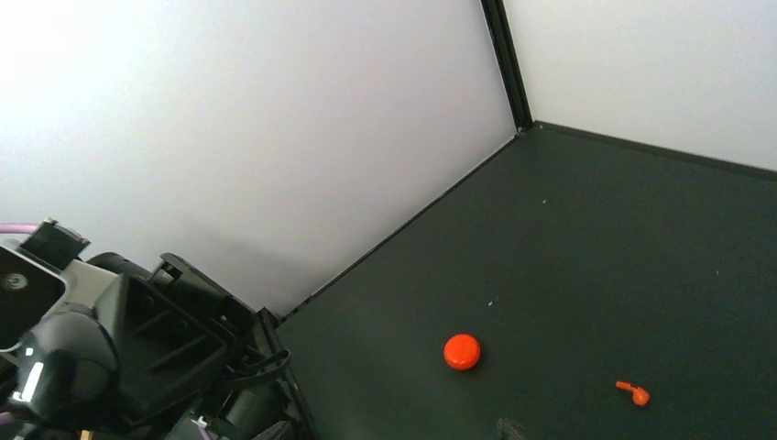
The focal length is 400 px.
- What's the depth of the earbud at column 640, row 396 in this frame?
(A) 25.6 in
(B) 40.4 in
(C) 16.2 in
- (C) 16.2 in
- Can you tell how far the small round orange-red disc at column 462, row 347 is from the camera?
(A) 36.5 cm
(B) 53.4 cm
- (B) 53.4 cm
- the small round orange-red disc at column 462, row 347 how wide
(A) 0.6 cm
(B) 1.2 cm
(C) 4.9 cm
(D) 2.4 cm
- (C) 4.9 cm
